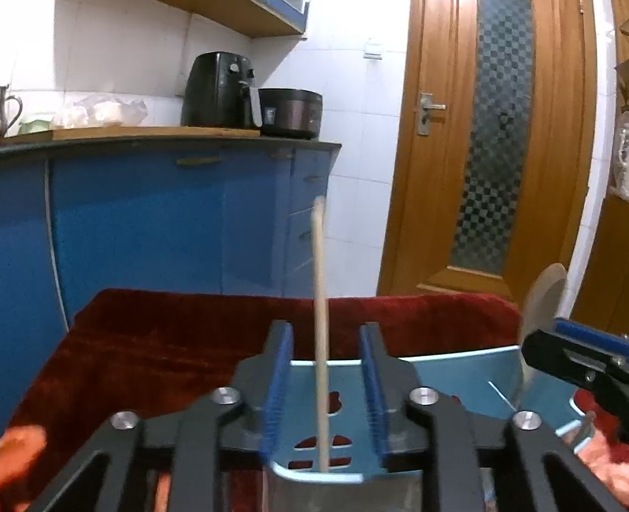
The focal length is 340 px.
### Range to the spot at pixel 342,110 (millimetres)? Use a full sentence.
The distance between the lens and the spot at pixel 342,110 is 1411mm.

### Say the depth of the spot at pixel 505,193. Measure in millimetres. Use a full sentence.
The depth of the spot at pixel 505,193 is 1237mm.

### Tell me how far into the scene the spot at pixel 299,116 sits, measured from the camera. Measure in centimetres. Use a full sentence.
The distance between the lens and the spot at pixel 299,116 is 126cm.

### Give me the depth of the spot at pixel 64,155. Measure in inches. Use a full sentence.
The spot at pixel 64,155 appears at a camera distance of 16in.

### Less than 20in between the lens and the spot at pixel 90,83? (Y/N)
N

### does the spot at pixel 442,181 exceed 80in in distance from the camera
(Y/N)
N

